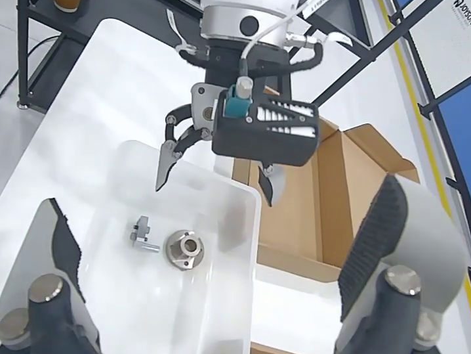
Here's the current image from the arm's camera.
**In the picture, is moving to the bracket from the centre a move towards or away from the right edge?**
away from

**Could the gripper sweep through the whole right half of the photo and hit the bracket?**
no

